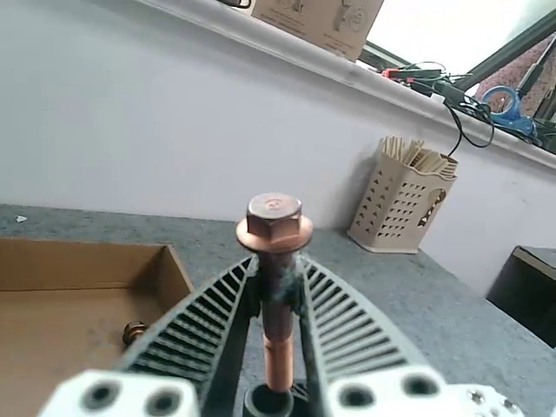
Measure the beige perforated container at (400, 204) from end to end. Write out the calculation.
Actual span ≈ 15.4 cm
Edge pixels: (382, 252), (416, 170)
Span in the image = √((416 − 382)² + (252 − 170)²) = 89 px
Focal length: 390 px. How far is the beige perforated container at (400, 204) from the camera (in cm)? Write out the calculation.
Distance from the camera = focal length × actual span / span in the image = 390 × 15.4 / 89 = 67.5 cm
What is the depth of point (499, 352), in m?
0.513
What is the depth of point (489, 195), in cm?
86.7
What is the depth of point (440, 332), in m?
0.506
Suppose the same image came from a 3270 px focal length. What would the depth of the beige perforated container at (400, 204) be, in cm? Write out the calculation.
Distance from the camera = focal length × actual span / span in the image = 3270 × 15.4 / 89 = 565.8 cm
